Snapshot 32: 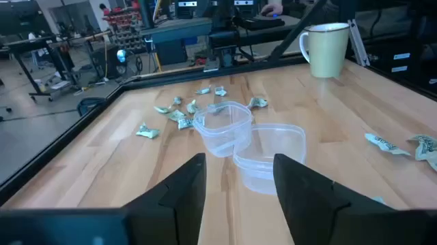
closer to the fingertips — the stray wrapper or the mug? stray wrapper
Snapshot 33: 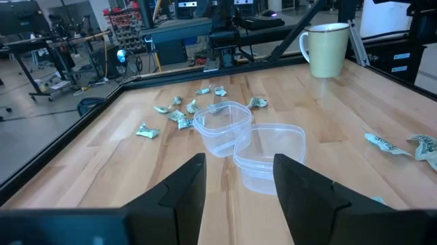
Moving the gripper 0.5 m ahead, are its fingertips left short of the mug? No
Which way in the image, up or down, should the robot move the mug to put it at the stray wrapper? down
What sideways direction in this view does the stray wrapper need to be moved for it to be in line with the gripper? left
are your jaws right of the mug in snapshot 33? No
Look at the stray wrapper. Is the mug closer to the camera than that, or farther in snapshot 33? farther
